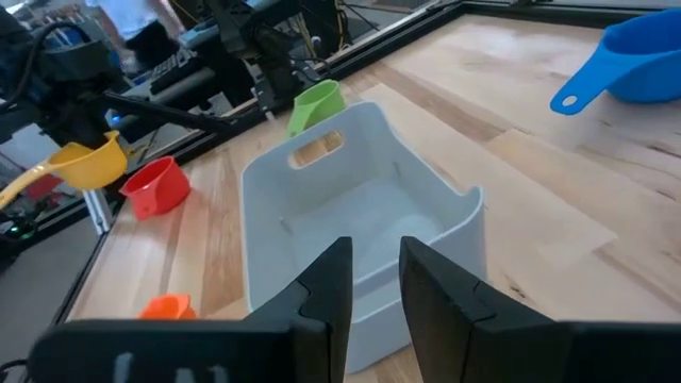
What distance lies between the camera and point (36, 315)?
1.430ft

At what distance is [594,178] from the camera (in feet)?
0.84

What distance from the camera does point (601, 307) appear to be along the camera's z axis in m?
0.19

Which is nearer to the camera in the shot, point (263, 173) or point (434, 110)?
point (263, 173)

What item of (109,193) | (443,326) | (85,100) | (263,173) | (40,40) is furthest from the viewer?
(109,193)

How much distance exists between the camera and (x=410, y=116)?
0.44 meters

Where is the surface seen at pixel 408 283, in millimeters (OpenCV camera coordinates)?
(16, 24, 93)

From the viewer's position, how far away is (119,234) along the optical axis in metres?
0.53

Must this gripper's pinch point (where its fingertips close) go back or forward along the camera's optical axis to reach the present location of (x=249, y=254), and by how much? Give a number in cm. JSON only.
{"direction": "forward", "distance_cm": 11.7}

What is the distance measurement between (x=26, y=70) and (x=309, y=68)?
42.2cm

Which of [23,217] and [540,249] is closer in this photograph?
[540,249]

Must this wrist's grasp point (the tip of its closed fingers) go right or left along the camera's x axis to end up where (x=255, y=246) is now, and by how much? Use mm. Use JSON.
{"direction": "left", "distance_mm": 76}

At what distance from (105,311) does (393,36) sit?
644 millimetres

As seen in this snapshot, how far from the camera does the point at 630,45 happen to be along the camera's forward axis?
311 mm

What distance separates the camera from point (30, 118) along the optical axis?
363 millimetres

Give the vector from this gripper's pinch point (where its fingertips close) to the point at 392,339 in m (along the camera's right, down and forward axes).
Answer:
(0.016, 0.069, 0.099)

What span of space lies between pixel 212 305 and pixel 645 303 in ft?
1.05

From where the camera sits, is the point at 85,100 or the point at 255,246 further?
the point at 85,100

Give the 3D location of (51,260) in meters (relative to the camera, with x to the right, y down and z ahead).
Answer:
(-0.487, 0.107, 0.558)

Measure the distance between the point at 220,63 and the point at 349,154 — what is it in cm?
79.9

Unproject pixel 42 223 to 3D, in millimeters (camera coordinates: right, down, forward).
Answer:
(-588, 55, 653)

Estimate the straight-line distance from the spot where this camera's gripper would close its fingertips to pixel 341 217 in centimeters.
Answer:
22.9

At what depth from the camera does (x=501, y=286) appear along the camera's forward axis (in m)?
0.22

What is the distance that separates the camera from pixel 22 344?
399mm

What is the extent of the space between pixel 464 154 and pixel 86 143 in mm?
463

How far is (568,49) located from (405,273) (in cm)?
45.1

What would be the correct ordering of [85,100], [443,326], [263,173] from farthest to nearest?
[85,100] → [263,173] → [443,326]
